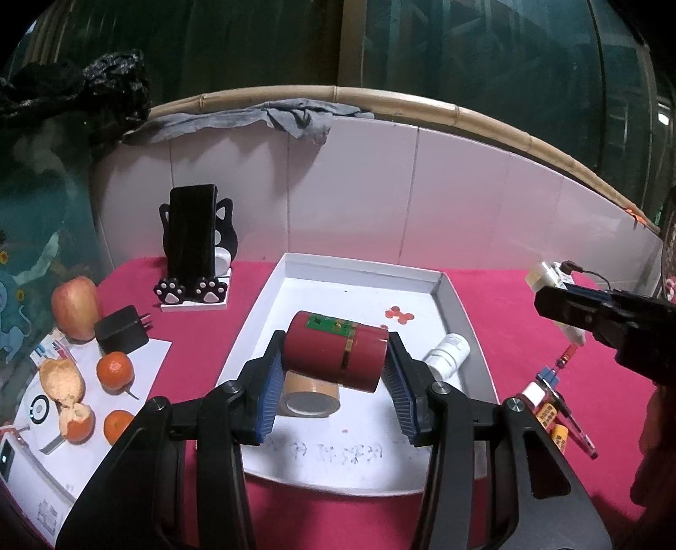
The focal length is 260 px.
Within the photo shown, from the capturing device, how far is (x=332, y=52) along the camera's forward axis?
14.79 inches

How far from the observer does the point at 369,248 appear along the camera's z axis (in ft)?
1.476

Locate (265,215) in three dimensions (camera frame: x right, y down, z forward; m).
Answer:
(-0.110, -0.100, 0.402)

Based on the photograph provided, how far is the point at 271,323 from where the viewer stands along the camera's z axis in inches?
12.64

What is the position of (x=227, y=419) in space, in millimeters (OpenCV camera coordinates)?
(-31, 41, 62)

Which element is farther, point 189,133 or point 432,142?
point 432,142

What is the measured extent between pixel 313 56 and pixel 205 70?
252mm

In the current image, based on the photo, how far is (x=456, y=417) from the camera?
0.204 ft

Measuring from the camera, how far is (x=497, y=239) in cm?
46.1

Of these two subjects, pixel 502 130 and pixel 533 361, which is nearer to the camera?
pixel 533 361

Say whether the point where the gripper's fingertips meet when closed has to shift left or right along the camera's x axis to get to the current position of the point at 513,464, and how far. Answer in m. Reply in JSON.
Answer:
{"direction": "right", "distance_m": 0.046}

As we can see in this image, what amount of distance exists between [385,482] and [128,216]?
0.548 meters

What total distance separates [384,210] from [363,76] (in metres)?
0.274

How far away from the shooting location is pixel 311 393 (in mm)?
193

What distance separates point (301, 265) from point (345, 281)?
7.2 centimetres

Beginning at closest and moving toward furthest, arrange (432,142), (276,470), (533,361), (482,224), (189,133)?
1. (276,470)
2. (533,361)
3. (189,133)
4. (432,142)
5. (482,224)

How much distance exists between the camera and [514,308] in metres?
0.381

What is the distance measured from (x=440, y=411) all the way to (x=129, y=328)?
318 millimetres

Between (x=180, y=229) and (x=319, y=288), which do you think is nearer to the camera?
(x=180, y=229)

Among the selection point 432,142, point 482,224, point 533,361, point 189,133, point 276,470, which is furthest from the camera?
point 482,224

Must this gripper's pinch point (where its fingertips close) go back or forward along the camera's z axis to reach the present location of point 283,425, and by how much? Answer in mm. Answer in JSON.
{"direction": "forward", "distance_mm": 76}

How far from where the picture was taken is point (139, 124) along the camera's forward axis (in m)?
0.281

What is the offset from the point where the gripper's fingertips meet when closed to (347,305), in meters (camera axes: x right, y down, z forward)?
(0.018, 0.005, 0.235)

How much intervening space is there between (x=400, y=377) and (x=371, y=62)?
627mm

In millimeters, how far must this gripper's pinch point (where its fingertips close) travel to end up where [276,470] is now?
139

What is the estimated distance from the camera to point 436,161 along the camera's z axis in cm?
37.8

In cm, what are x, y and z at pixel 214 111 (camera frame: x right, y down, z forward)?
(-18.9, -26.1, 31.8)
